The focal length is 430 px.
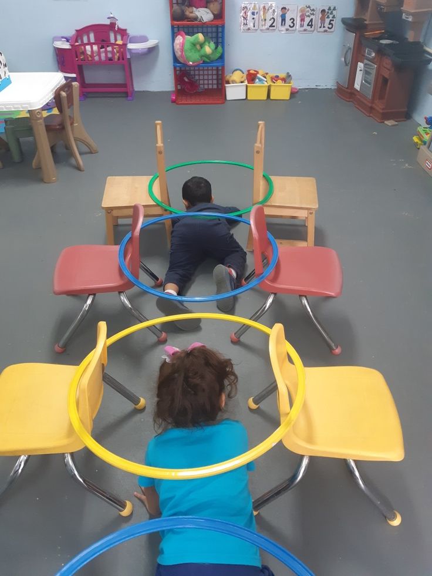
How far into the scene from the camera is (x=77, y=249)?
2285mm

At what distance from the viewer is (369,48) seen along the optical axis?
4.66 m

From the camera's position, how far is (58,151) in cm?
424

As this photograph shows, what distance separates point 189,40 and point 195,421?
16.0ft

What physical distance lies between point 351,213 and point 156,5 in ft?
12.3

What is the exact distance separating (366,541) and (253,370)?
85cm

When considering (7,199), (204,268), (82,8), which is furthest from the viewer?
(82,8)

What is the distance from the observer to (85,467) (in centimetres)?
173

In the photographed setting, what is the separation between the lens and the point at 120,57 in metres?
5.18

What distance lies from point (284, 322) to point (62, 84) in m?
2.90

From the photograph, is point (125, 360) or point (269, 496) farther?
point (125, 360)

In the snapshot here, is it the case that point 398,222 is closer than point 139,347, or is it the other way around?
point 139,347

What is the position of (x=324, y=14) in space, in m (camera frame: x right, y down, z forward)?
(1.31, -3.31, 5.17)

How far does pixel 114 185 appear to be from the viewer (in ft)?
9.41

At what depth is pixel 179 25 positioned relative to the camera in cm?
495

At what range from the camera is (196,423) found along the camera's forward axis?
3.90 feet

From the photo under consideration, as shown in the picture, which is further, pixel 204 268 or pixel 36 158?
pixel 36 158

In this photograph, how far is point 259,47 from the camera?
17.7 feet

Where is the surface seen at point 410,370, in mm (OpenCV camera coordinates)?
(960, 405, 2107)

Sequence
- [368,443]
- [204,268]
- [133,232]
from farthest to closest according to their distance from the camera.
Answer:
1. [204,268]
2. [133,232]
3. [368,443]

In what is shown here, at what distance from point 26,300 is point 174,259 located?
91 centimetres

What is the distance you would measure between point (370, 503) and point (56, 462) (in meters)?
1.25

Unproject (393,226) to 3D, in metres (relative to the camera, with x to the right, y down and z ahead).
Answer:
(1.30, -0.45, 3.13)
